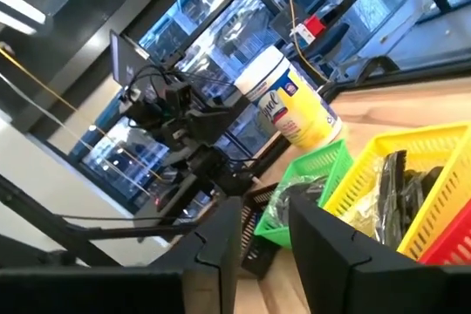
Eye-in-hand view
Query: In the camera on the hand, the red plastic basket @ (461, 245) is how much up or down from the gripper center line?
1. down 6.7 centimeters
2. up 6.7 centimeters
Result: 1.
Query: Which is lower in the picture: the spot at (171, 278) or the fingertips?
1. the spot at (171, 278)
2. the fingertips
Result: 1.
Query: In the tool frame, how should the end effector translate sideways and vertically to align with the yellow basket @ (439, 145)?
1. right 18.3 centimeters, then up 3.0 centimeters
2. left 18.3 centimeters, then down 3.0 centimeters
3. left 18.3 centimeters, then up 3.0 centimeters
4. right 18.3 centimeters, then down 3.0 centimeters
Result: 4.
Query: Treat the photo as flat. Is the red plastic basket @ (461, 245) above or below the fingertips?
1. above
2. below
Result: 2.
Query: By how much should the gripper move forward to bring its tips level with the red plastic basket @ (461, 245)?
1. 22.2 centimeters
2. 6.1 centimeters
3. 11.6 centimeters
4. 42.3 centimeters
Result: 2.
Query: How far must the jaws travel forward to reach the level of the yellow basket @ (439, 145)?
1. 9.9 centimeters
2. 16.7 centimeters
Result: 2.
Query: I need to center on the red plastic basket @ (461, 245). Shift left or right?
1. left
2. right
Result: 2.
